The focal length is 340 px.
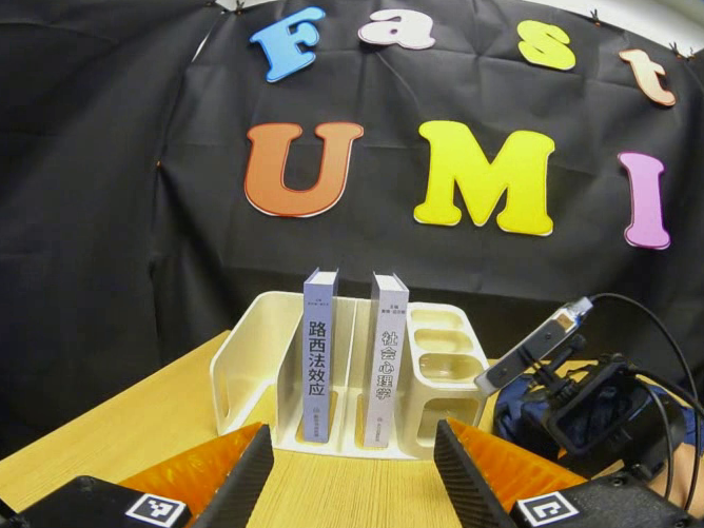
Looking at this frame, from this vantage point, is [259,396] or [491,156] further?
[491,156]

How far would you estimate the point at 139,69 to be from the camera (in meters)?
0.699

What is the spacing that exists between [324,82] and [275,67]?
18.2 centimetres

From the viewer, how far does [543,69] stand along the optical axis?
2.472 feet

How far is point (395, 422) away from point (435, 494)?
147 mm

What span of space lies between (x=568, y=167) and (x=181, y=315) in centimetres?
118.9

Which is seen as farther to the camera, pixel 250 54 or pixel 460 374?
pixel 250 54

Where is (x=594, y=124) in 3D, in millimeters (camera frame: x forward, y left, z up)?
(730, -712, 491)

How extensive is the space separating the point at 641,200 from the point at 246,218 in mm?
1110

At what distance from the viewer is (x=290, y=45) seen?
0.860m

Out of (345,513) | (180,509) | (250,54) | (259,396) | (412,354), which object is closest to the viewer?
(180,509)

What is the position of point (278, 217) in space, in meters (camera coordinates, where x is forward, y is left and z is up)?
(0.852, 0.189, 0.138)

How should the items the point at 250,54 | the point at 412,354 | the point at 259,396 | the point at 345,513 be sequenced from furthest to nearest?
1. the point at 250,54
2. the point at 259,396
3. the point at 412,354
4. the point at 345,513

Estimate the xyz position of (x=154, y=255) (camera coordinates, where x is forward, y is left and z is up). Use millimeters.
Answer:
(849, 565, 37)

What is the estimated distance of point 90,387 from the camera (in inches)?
25.23

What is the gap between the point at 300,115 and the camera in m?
0.863

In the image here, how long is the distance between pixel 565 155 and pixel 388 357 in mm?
812

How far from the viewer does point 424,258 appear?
81.6 cm

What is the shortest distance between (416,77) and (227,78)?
1.898 feet

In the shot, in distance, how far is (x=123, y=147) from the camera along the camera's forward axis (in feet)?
2.384

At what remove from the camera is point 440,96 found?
80.7cm

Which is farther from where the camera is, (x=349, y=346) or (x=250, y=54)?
(x=250, y=54)

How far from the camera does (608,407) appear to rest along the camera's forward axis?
18.5 cm
